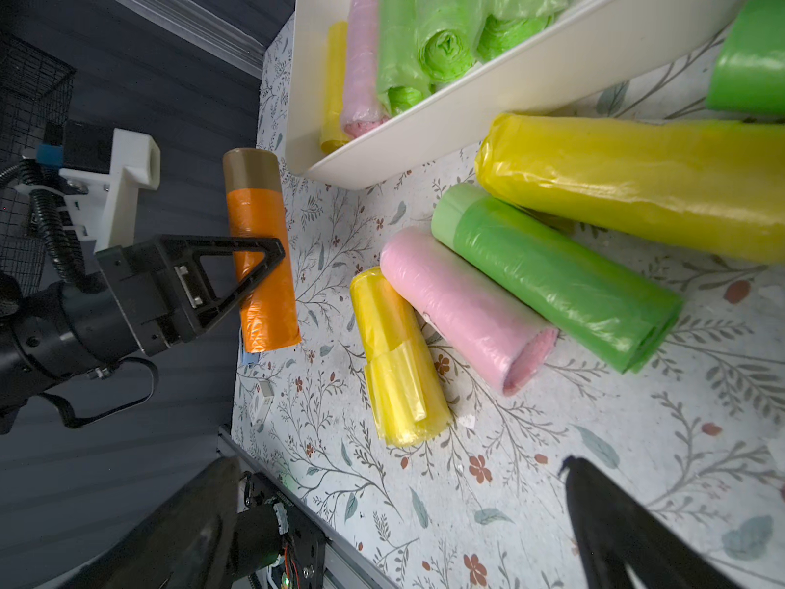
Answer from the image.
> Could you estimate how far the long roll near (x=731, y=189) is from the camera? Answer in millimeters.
125
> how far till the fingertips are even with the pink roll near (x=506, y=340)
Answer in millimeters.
89
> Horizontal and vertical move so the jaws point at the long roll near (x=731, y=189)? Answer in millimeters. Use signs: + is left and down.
-123, -63
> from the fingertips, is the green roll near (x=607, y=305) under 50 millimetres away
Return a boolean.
false
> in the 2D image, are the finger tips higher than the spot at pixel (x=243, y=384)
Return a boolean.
false
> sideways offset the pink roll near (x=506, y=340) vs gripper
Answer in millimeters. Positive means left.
-54
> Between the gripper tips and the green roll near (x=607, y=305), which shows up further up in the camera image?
the green roll near (x=607, y=305)
